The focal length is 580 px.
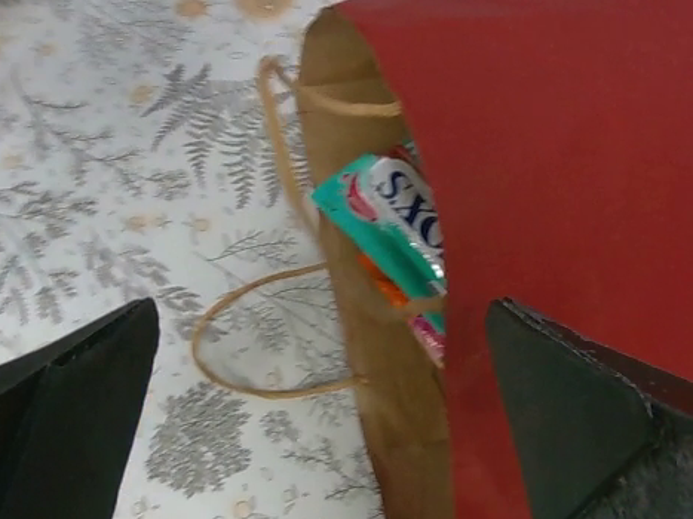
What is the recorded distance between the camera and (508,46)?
230 mm

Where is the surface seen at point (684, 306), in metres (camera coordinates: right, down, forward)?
(0.130, 0.018, 0.227)

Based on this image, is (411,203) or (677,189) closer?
(677,189)

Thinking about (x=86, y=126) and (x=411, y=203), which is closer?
(x=411, y=203)

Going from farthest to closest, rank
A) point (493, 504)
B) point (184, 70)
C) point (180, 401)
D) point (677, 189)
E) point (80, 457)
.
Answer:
point (184, 70) → point (180, 401) → point (677, 189) → point (493, 504) → point (80, 457)

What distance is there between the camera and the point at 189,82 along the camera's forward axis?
1.310ft

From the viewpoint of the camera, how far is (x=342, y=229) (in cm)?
36.0

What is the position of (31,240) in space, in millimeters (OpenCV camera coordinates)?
(-198, -12, 355)

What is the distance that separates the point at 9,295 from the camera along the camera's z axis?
0.34 meters

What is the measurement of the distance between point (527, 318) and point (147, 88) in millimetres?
347

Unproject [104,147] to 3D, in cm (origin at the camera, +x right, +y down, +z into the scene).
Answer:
(-16.2, -7.5, 37.9)

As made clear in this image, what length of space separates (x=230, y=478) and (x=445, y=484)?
0.12 metres

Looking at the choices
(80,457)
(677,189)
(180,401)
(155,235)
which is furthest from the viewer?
(155,235)

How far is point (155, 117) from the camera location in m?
0.39

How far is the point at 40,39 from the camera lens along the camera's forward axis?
15.75 inches

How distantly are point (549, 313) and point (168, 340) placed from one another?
0.754 ft

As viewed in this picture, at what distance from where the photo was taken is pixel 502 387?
5.65 inches

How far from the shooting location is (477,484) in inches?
7.50

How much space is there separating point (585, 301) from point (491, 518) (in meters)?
0.08

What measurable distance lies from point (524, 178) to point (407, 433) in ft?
0.59

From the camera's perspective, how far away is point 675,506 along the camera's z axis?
2.86 inches

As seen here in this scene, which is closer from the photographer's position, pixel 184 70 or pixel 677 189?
pixel 677 189

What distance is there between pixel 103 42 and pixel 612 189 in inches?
13.94
